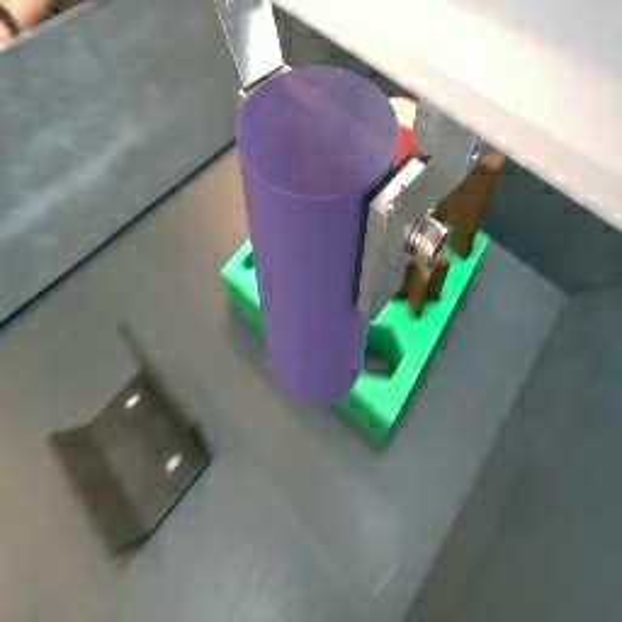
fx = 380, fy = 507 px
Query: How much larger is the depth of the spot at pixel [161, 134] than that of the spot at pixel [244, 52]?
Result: 43 cm
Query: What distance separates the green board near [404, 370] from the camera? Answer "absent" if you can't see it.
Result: 38 cm
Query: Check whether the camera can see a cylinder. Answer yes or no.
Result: yes
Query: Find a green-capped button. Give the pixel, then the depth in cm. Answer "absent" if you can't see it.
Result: absent
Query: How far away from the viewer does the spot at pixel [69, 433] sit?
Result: 39 cm
